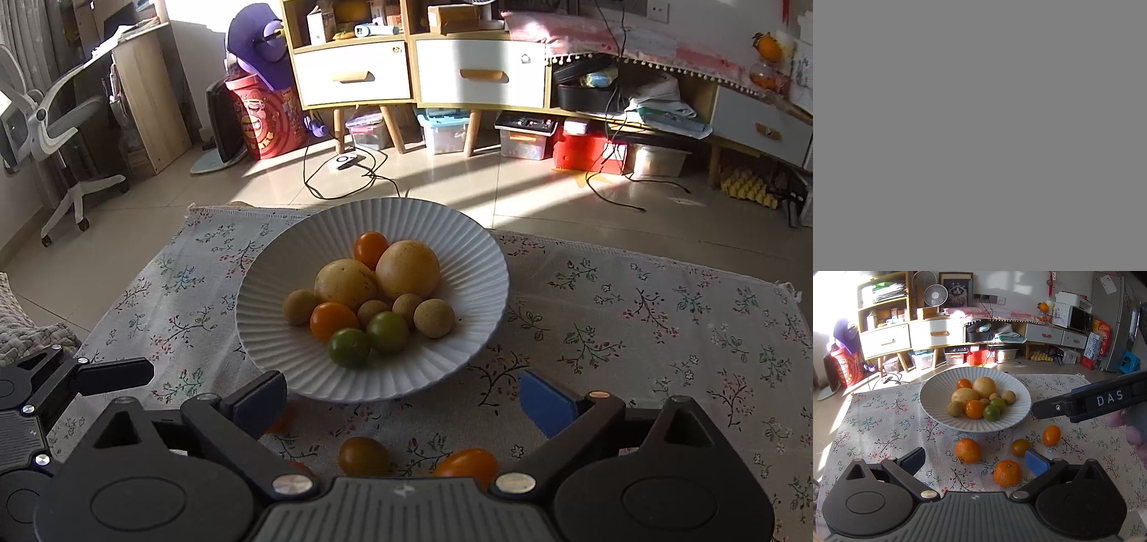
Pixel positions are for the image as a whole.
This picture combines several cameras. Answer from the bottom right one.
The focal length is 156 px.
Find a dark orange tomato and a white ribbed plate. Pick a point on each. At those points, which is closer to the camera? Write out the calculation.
Dark orange tomato: pixel (1020, 448), depth ≈ 21.9 cm
White ribbed plate: pixel (938, 388), depth ≈ 31.3 cm
Comparison: 21.9 < 31.3
Answer: dark orange tomato
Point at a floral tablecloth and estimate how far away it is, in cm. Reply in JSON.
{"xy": [882, 429], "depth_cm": 25.0}
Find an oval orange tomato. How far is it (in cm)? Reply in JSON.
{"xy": [1051, 435], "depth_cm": 22.9}
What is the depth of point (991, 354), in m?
1.219
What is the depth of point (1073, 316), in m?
1.084
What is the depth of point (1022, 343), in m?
1.214
